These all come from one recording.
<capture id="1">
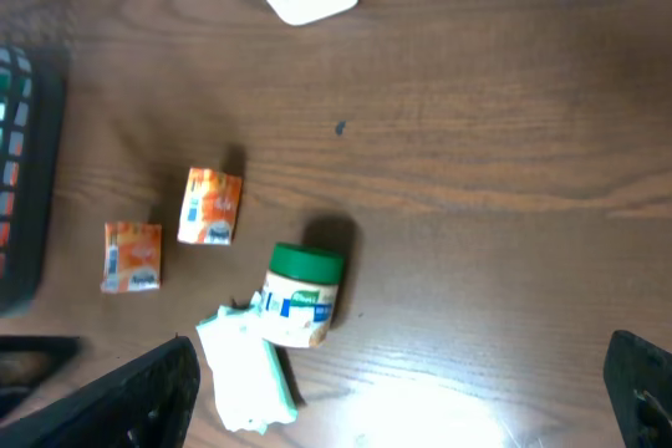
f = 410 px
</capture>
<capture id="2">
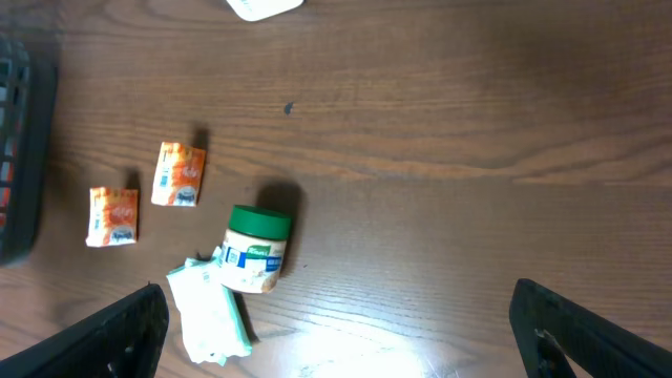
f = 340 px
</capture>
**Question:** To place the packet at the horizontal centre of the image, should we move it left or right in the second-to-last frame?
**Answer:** right

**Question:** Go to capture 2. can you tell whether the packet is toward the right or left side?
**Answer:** left

